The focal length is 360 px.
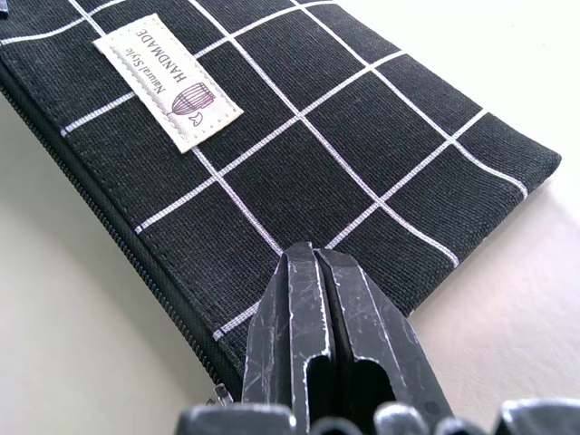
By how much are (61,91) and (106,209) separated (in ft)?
0.163

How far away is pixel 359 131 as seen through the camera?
126mm

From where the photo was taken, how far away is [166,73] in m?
0.130

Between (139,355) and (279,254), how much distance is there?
0.062 m

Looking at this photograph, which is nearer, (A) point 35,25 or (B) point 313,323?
(B) point 313,323

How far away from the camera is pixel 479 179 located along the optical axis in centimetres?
12.1

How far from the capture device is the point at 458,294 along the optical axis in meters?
0.125

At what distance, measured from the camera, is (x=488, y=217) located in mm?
115

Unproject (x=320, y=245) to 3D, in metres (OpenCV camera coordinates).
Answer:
(0.011, 0.009, 0.109)

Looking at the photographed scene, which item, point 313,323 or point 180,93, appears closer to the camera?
point 313,323

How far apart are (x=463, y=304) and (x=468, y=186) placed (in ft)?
0.133

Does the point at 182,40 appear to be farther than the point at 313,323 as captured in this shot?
Yes

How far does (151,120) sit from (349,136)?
6.9 centimetres

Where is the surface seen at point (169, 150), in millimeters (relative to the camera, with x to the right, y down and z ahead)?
(-39, -22, 120)

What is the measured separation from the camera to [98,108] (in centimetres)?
12.3

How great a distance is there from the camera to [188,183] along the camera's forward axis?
115 millimetres

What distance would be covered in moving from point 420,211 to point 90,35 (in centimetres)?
13.8

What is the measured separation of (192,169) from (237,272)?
3.8cm

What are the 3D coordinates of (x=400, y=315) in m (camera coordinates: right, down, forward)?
(0.022, 0.019, 0.067)

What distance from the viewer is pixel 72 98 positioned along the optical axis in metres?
0.124

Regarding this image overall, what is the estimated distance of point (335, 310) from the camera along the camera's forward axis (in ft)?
0.219
